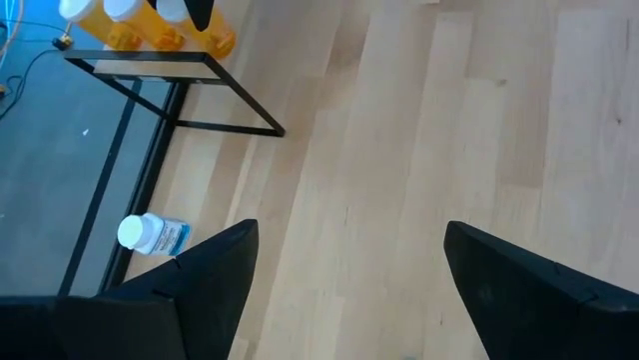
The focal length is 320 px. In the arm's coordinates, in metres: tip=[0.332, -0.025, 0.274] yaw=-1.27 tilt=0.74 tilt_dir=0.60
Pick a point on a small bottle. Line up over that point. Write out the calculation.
Small bottle: at (154, 235)
Where the gripper would land: (399, 282)
Error right in the image ≈ -0.299 m
Error up in the image ≈ 0.060 m
Image right, in the arm's axes = (cos(yaw), sin(yaw)) = (cos(-1.27), sin(-1.27)) = (0.296, -0.955)
Image up, in the arm's axes = (-sin(yaw), cos(yaw)) = (0.955, 0.296)
Move = error right × image right + error up × image up = -0.299 × (0.296, -0.955) + 0.060 × (0.955, 0.296) = (-0.031, 0.303) m
Target = tip + move = (0.332, -0.025) + (-0.031, 0.303) = (0.301, 0.278) m
Length of the move = √((-0.031)² + 0.303²) = 0.305 m
Lined up before moving (within 0.02 m)? 0.305 ≥ 0.02, so no
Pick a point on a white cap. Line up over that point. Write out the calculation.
White cap: at (172, 15)
Where the gripper would land: (399, 282)
Error right in the image ≈ -0.165 m
Error up in the image ≈ 0.217 m
Image right, in the arm's axes = (cos(yaw), sin(yaw)) = (cos(-1.27), sin(-1.27)) = (0.296, -0.955)
Image up, in the arm's axes = (-sin(yaw), cos(yaw)) = (0.955, 0.296)
Move = error right × image right + error up × image up = -0.165 × (0.296, -0.955) + 0.217 × (0.955, 0.296) = (0.158, 0.222) m
Target = tip + move = (0.332, -0.025) + (0.158, 0.222) = (0.490, 0.197) m
Length of the move = √(0.158² + 0.222²) = 0.272 m
Lined up before moving (within 0.02 m)? 0.272 ≥ 0.02, so no
